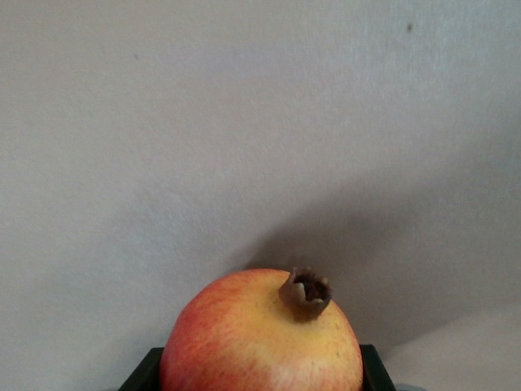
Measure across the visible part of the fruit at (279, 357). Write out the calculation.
Actual size: about 6.9 cm
Endpoints: (162, 357), (360, 357)
Apparent size = 360 - 162 = 198 px
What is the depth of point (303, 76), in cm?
14.5
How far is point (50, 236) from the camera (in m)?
0.178
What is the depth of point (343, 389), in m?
0.113
